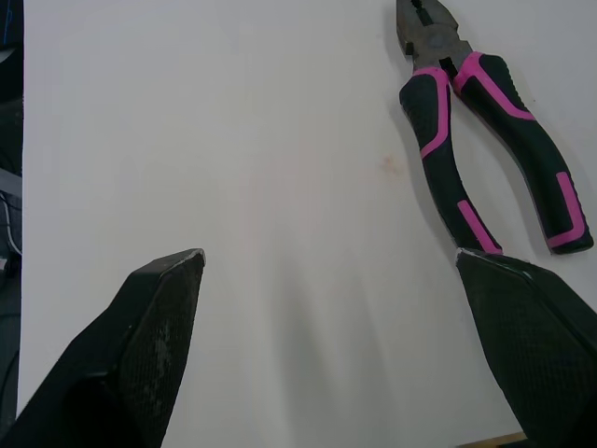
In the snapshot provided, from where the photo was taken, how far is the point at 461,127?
180mm

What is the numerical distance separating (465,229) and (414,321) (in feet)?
0.146

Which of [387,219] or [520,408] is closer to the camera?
[520,408]

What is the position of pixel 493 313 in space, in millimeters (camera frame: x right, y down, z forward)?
(44, 20, 83)

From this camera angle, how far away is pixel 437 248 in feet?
0.540

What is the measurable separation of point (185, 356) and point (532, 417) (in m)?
0.074

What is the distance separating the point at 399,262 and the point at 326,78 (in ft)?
0.355

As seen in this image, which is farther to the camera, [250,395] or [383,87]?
[383,87]

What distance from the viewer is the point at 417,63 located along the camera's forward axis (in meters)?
0.179

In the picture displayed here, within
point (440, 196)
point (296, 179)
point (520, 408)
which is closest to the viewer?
point (520, 408)

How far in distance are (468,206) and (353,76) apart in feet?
0.317

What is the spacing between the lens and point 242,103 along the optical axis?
0.678ft

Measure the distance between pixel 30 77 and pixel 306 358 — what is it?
27.0 centimetres

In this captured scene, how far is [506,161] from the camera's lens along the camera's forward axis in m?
0.173

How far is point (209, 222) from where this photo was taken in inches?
7.39

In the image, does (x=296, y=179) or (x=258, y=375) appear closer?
(x=258, y=375)

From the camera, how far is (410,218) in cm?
16.9

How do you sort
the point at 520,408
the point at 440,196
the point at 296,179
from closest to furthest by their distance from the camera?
the point at 520,408
the point at 440,196
the point at 296,179

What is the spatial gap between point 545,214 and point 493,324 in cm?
9.2

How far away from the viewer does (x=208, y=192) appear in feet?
0.634

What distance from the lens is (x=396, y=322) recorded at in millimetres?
158

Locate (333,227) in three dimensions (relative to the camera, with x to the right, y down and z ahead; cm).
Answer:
(1.5, 0.1, 17.4)

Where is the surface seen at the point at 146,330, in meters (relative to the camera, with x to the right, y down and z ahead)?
(-0.027, 0.019, 0.064)
